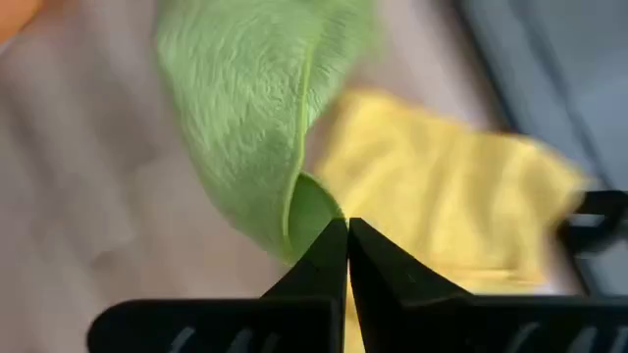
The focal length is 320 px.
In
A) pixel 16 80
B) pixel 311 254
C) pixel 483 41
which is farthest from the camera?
pixel 483 41

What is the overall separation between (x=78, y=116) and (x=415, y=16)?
337mm

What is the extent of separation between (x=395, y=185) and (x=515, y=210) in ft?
0.43

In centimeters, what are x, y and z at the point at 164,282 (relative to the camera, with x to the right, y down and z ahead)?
(-12.4, 8.4, 25.0)

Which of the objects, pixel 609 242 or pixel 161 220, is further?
pixel 609 242

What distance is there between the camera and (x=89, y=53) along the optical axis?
0.842ft

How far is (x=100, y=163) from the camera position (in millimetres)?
249

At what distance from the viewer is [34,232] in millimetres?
232

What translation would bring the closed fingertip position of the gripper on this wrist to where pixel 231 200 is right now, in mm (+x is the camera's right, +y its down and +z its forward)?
(-61, -5, 70)

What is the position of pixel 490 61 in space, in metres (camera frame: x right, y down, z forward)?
(0.198, -0.135, 0.369)

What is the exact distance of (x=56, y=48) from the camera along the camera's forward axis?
25.1 centimetres

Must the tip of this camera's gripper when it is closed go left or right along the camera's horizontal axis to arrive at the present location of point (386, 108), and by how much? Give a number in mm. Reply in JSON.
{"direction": "right", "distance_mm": 55}

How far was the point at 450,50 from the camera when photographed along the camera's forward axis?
0.35m

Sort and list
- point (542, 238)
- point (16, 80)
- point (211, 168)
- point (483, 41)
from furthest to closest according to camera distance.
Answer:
1. point (483, 41)
2. point (542, 238)
3. point (16, 80)
4. point (211, 168)

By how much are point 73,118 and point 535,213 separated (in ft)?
1.44

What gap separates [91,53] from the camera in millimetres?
257

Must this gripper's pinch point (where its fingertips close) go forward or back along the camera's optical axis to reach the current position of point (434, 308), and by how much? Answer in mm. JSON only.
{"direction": "back", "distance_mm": 64}

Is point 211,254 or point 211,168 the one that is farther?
point 211,254

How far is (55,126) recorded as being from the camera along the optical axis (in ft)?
0.80

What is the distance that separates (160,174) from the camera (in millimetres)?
259

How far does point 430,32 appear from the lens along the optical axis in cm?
35.1

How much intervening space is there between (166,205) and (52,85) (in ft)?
0.42

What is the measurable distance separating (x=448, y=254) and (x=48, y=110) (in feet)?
1.19

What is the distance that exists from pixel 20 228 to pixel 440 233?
34.4 cm

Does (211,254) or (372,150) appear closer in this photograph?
(211,254)

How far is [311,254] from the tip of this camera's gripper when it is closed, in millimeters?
35

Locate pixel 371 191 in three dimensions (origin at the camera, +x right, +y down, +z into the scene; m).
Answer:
(0.048, 0.014, 0.301)
